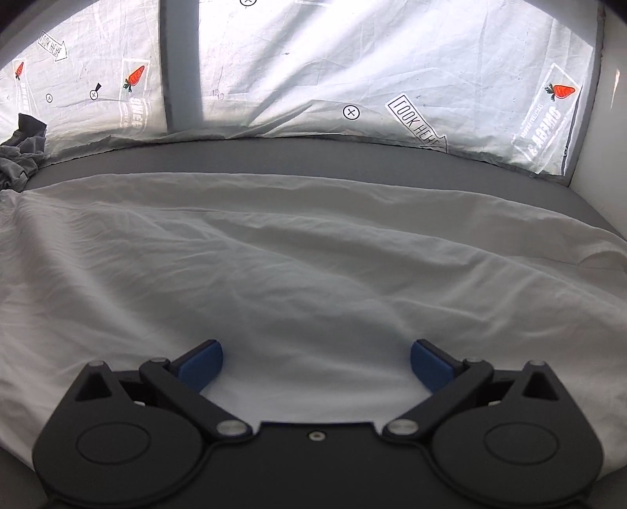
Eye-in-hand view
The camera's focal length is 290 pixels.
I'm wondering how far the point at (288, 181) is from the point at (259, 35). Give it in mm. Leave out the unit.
343
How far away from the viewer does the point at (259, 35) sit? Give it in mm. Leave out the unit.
359
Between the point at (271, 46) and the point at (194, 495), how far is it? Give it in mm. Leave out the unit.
539
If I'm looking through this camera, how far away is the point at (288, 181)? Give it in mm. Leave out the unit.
244
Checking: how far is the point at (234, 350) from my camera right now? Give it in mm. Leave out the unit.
140
